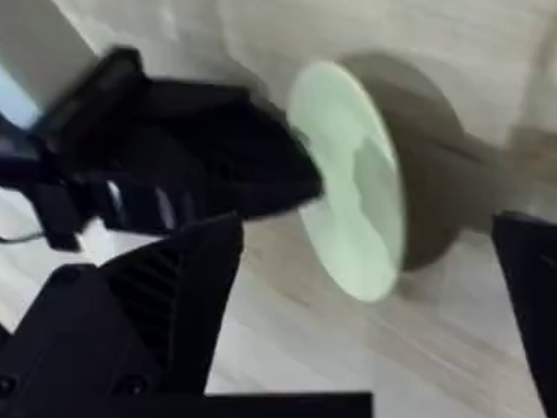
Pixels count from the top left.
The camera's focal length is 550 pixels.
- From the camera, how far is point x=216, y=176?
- About 26.6 cm from the camera.
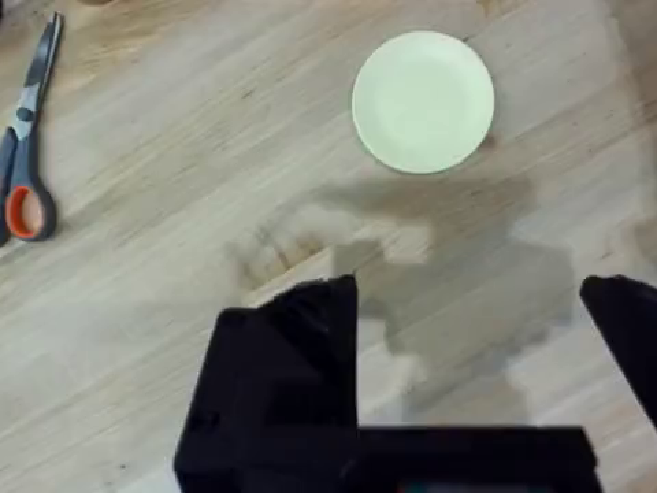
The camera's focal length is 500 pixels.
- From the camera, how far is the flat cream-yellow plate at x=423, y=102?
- About 40.5 cm from the camera.
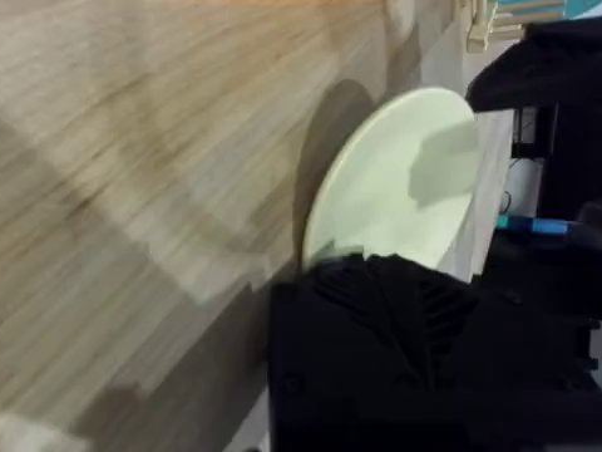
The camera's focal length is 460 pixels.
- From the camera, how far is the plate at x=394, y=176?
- About 20.0 cm from the camera.
